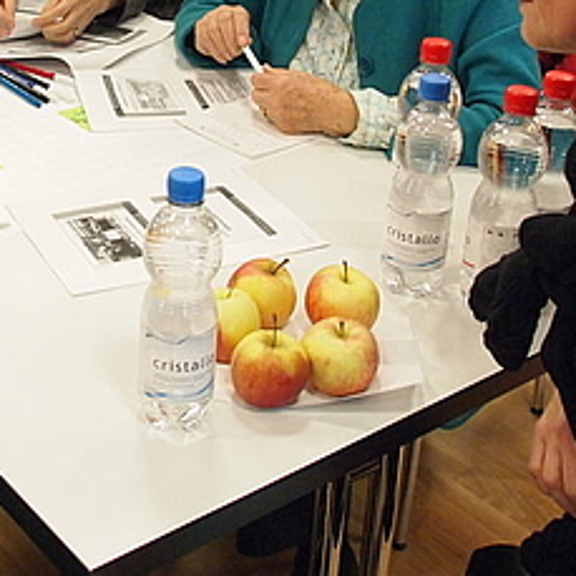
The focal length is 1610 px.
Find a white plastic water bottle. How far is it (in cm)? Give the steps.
Location: (179, 305)
Opposite edges: (174, 428), (187, 167)
Span in pixels = √((187 - 174)² + (428 - 167)²) = 261 px
Actual span ≈ 20.6 cm
Depth = focal length × actual span / span in pixels = 1610 × 20.6 / 261 = 127.1 cm
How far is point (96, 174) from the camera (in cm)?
162.5
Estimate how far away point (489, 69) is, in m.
1.705
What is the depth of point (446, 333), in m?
1.389
